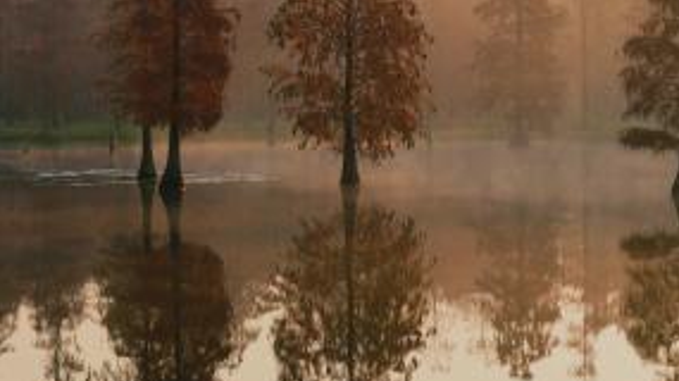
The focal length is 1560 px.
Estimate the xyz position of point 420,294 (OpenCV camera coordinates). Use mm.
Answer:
(1508, 1925, 28932)

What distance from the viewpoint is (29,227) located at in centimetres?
4325

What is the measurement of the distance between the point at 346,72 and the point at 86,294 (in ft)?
108

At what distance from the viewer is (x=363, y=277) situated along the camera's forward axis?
3134 centimetres

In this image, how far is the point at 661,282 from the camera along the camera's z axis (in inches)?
1199

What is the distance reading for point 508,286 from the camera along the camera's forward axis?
1198 inches

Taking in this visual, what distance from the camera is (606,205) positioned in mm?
51112

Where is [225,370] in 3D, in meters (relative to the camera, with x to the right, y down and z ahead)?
(-1.56, 2.46, 21.43)

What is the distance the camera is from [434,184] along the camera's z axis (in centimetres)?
6333

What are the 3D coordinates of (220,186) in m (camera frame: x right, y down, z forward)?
(-4.73, -0.15, 62.05)

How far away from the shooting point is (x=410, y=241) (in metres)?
38.8

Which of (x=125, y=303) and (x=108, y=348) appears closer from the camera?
(x=108, y=348)

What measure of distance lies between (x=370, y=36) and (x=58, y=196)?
44.3 feet

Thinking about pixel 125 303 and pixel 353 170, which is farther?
pixel 353 170

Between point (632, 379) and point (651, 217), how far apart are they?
26015 millimetres

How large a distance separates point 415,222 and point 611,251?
889 cm

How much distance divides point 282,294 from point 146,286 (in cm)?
285

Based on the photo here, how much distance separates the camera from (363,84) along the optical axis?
60914 mm

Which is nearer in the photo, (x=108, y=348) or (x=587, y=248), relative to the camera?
(x=108, y=348)

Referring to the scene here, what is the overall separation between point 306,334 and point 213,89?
3810cm

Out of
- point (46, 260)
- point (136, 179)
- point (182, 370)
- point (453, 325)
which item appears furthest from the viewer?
point (136, 179)

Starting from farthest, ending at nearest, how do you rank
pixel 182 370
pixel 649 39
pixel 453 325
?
pixel 649 39, pixel 453 325, pixel 182 370

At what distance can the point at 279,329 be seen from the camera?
976 inches
